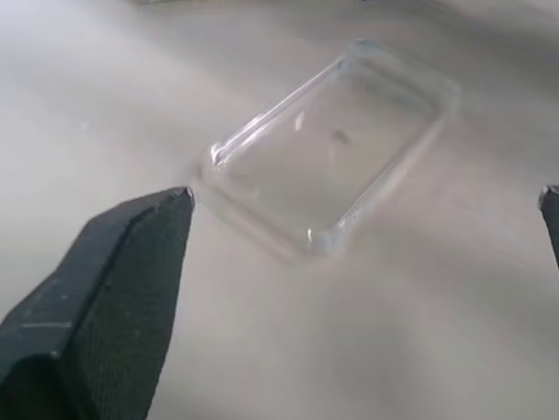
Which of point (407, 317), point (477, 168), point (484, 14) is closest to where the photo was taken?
point (407, 317)

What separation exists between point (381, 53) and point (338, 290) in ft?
0.467

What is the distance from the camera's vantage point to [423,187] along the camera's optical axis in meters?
0.197

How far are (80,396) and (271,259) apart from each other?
0.112 metres

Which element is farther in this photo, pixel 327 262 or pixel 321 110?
pixel 321 110

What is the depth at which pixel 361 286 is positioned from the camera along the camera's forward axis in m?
0.165

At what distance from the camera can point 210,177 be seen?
7.49 inches

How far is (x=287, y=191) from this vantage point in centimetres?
18.9

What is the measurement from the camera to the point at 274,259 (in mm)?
171

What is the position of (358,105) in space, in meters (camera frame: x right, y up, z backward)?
(0.036, 0.048, -0.227)

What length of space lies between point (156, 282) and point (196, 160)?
0.388 feet

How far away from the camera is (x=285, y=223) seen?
0.584 ft

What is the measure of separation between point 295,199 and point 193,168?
0.040m

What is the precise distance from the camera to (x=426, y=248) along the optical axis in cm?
17.5

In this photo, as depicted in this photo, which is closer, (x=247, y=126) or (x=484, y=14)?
(x=247, y=126)

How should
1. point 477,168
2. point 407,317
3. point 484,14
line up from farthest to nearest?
point 484,14, point 477,168, point 407,317

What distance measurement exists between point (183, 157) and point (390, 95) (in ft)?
0.331

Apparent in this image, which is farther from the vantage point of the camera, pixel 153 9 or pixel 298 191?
pixel 153 9

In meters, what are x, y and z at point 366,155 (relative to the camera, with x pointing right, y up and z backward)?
(0.036, 0.023, -0.207)

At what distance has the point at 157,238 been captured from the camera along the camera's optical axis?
0.083m

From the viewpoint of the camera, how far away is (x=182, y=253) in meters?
0.097

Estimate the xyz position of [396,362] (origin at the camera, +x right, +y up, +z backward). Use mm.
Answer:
(33, -43, -143)

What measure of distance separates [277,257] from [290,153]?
4.9 cm
